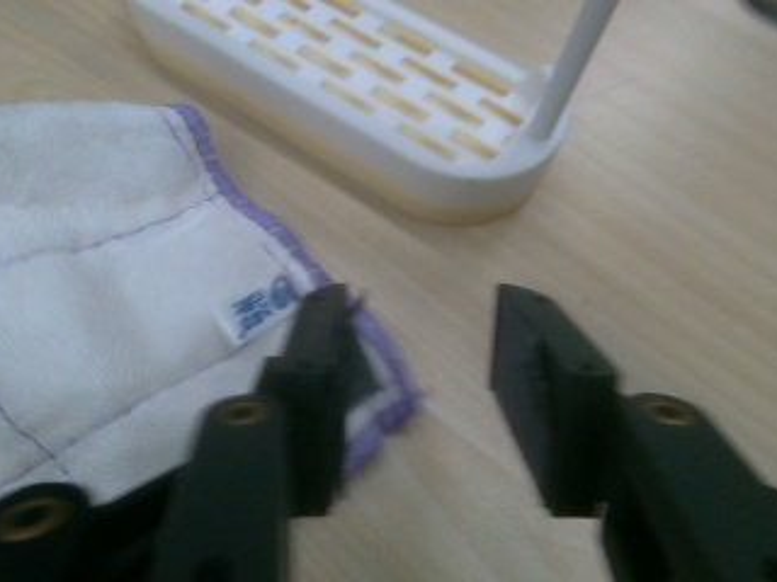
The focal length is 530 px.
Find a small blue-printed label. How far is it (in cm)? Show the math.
Position in the image: (268, 301)
Endpoints: (233, 325), (291, 290)
Span in the image = sqrt((291 - 233)^2 + (325 - 290)^2) = 68 px
True span ≈ 2.0 cm
Distance = focal length * true span / span in the image = 530 * 2.0 / 68 = 15.6 cm
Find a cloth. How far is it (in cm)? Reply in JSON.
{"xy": [86, 284], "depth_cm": 14.8}
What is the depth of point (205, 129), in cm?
17.7
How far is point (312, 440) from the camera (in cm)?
7.4
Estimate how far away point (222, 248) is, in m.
0.16
